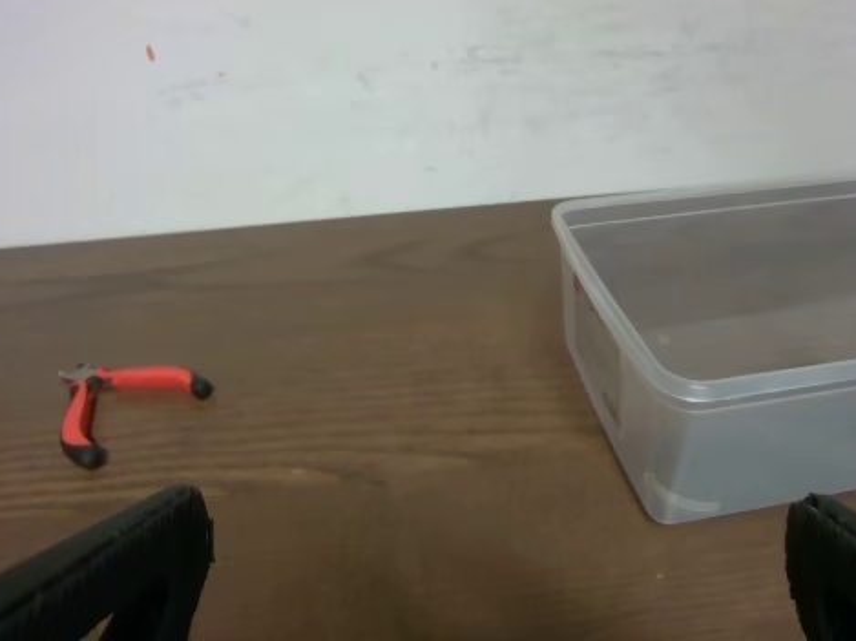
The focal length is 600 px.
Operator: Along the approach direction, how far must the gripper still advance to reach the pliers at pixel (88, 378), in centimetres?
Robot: That'd be 24.9 centimetres.
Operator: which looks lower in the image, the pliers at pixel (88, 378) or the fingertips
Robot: The fingertips are lower in the image.
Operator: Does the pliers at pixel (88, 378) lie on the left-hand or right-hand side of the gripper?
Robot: The pliers at pixel (88, 378)? left.
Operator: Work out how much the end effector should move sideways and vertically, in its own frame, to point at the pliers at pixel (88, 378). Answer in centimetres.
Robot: You'd move 26.6 centimetres to the left and 13.2 centimetres down.
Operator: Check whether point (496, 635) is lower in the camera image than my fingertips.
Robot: Yes.
